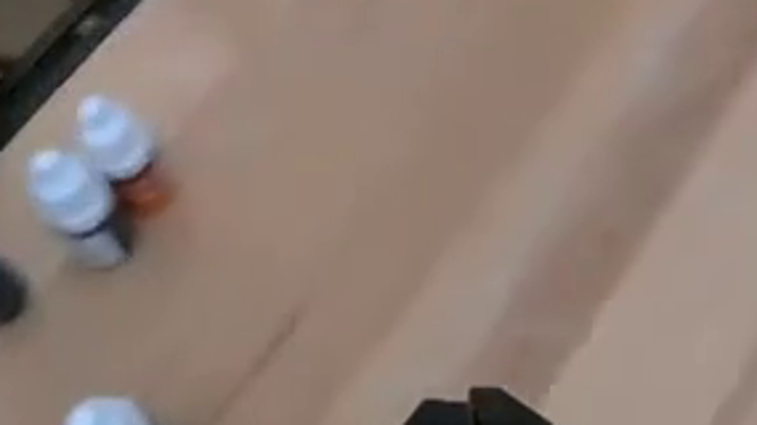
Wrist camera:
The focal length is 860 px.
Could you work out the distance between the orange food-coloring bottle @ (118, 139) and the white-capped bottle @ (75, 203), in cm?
Best guess: 2.0 centimetres.

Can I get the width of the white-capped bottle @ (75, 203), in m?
0.017 metres, roughly.

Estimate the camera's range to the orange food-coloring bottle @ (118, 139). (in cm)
It's 22.8 centimetres away.

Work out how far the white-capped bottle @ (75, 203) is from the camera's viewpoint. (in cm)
Roughly 22.5 centimetres.

